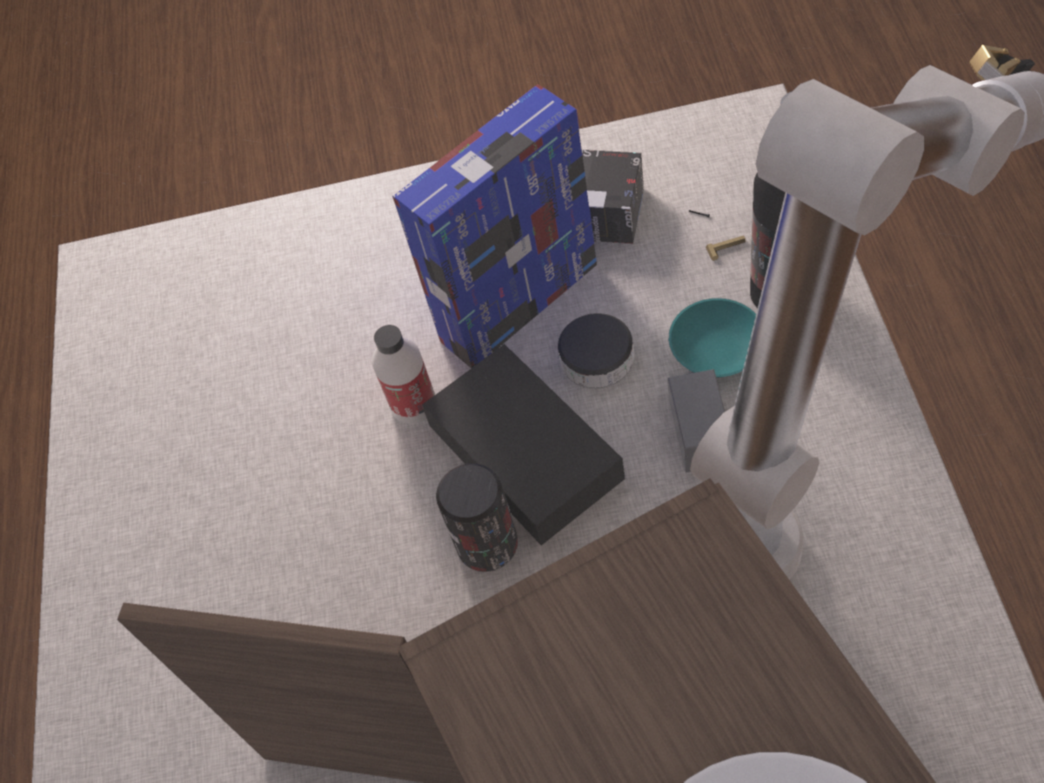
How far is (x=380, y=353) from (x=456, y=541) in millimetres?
221

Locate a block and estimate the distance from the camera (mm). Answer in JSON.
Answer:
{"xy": [693, 409], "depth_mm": 1309}

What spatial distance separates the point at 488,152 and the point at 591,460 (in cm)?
33.6

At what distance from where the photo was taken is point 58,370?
1.521m

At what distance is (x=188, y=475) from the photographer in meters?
1.413

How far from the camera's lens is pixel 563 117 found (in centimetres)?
127.7

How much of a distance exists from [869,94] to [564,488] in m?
1.835

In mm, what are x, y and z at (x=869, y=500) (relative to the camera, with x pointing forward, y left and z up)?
(1283, -360, -113)

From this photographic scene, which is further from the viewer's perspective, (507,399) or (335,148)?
(335,148)

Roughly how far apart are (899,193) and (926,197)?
184.0cm

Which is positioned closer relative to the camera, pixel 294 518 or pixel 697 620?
pixel 697 620

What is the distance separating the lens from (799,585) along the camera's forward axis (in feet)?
4.079

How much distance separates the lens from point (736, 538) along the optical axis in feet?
2.909

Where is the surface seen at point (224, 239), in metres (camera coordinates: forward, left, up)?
(1.601, 0.384, 0.196)

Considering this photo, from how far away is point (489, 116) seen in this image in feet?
9.523

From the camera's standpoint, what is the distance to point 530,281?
1413mm

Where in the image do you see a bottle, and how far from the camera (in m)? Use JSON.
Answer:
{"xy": [401, 374], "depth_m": 1.330}

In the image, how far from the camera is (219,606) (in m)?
1.317
